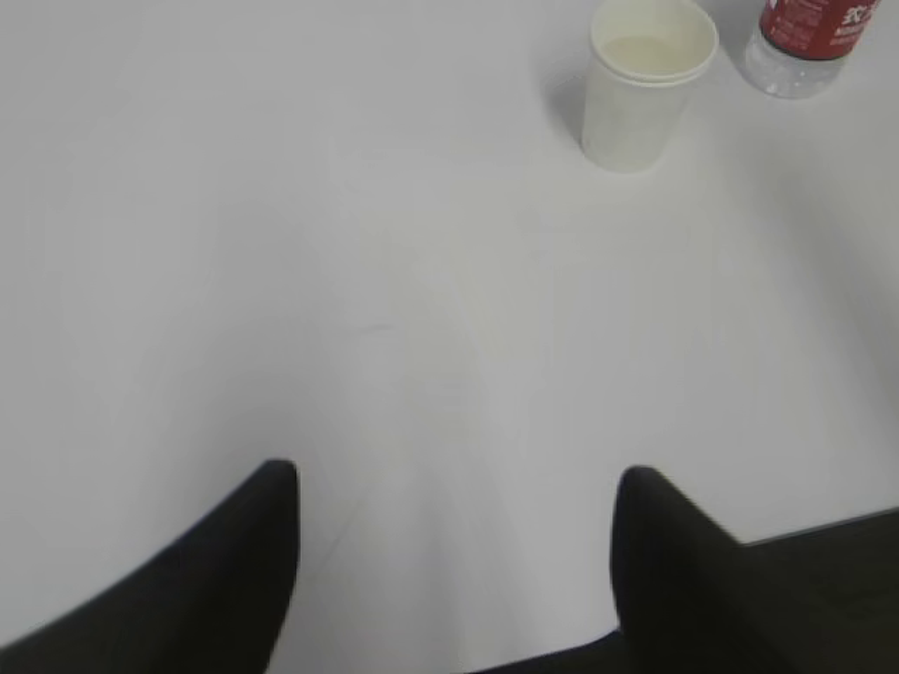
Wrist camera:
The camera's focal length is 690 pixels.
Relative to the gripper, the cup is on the right.
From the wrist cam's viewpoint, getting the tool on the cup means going up.
